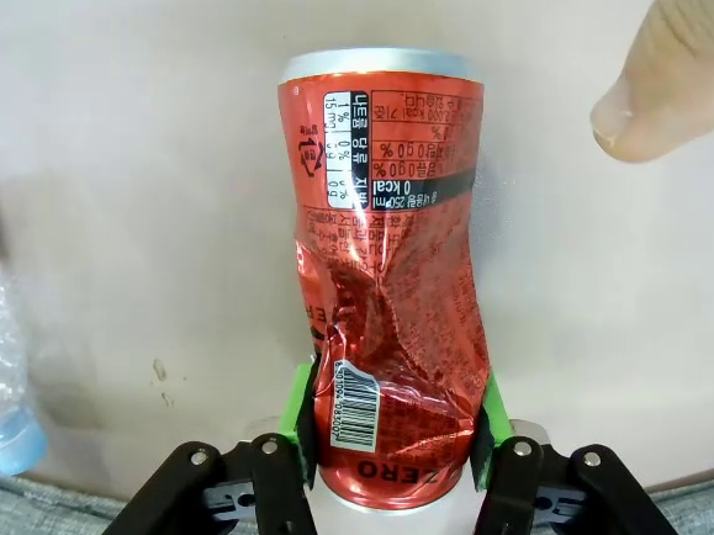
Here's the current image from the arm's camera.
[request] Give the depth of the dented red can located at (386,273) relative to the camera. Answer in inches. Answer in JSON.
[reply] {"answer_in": 3.9}
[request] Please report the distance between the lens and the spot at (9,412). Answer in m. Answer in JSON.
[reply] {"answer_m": 0.141}
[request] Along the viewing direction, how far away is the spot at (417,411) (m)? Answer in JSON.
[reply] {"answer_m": 0.110}
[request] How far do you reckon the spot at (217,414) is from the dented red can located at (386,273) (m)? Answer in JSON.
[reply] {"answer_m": 0.110}
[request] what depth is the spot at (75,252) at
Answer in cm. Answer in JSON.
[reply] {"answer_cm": 14.4}
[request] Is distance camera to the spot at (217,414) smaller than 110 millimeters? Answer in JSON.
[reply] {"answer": false}
